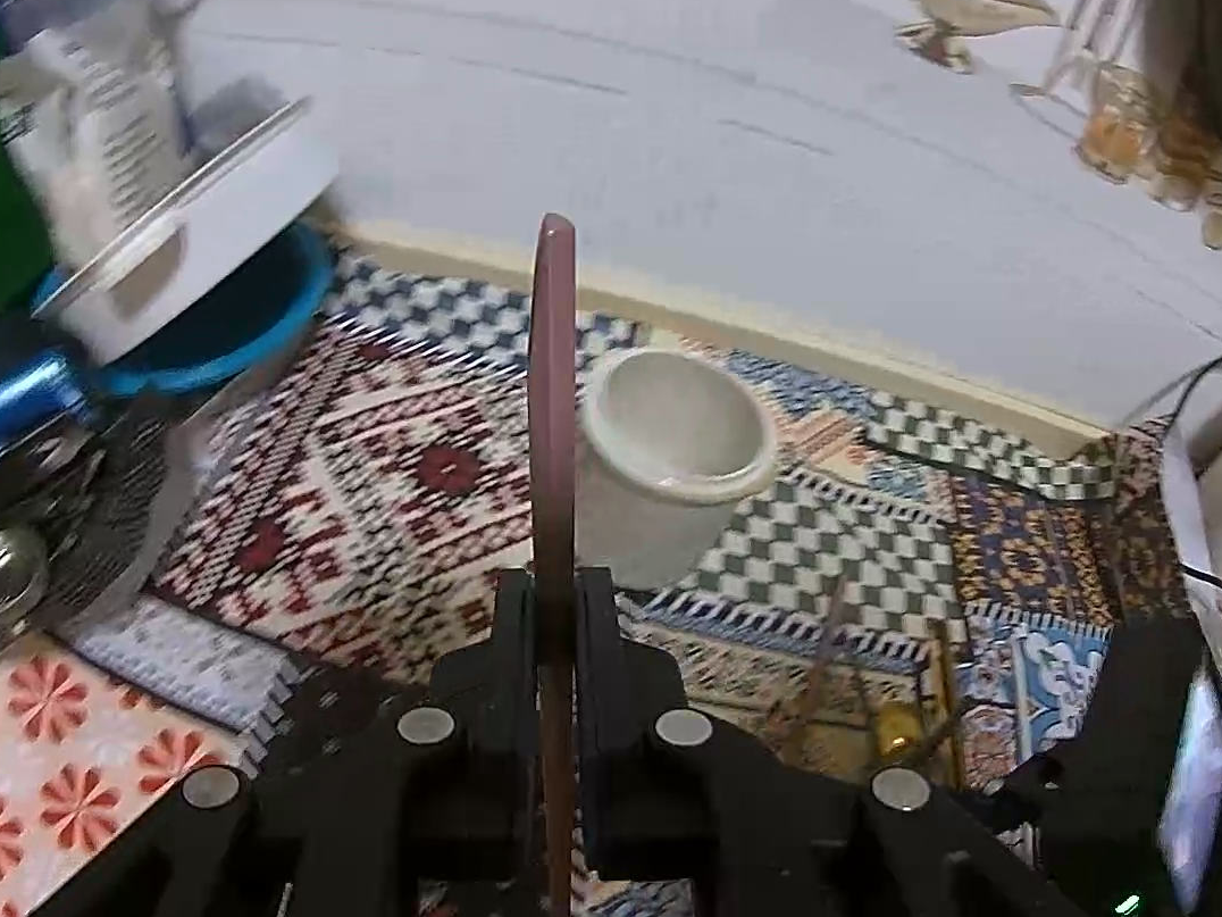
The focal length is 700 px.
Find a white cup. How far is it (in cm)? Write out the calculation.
Position in the image: (679, 439)
Edge pixels: (671, 583), (683, 353)
Span in the image = sqrt((683 - 671)^2 + (583 - 353)^2) = 230 px
Real span ≈ 11.4 cm
Distance from the camera = focal length * real span / span in the image = 700 * 11.4 / 230 = 34.7 cm
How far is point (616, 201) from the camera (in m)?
0.424
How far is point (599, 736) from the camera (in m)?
0.076
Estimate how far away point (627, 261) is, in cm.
45.3
